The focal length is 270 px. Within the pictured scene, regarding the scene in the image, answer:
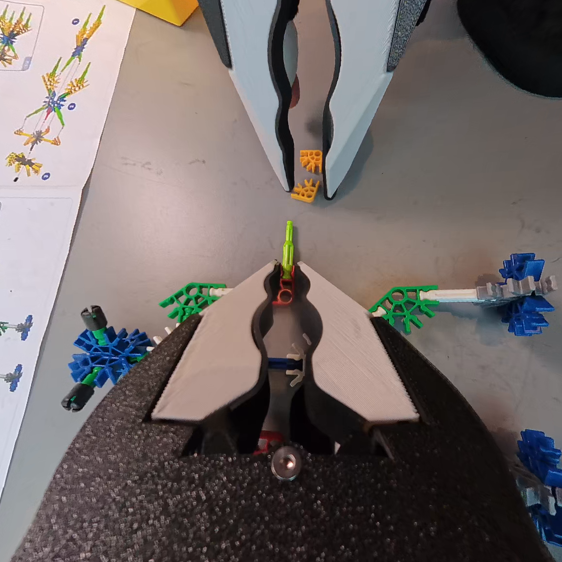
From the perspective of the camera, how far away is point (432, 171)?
0.16 m

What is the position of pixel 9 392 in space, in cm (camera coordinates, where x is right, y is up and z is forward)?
(-16.7, -6.9, 16.9)

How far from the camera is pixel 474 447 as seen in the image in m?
0.06

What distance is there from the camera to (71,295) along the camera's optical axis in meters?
0.18

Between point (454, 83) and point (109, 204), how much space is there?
0.25 meters

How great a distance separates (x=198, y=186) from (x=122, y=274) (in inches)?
3.03

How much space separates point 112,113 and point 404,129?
214 mm

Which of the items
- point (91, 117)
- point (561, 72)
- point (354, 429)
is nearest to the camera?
point (354, 429)

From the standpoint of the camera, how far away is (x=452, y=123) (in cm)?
17.0

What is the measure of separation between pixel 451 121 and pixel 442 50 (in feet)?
0.19

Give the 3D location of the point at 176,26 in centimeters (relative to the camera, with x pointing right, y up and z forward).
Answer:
(-8.3, 20.5, 23.0)

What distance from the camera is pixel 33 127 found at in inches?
8.83

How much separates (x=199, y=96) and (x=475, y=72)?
0.623 ft

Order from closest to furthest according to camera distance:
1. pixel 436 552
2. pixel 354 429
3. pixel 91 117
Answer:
1. pixel 436 552
2. pixel 354 429
3. pixel 91 117

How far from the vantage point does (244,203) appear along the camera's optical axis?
0.18 m

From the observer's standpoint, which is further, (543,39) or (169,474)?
(543,39)

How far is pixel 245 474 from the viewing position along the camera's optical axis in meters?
0.05

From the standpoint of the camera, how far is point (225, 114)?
0.656 feet

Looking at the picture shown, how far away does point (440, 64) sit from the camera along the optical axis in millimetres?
182

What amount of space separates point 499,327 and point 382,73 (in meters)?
0.13

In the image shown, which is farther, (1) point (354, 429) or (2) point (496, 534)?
(1) point (354, 429)

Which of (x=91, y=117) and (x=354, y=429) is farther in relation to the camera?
(x=91, y=117)

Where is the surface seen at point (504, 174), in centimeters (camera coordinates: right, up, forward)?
(13.3, 6.3, 15.6)
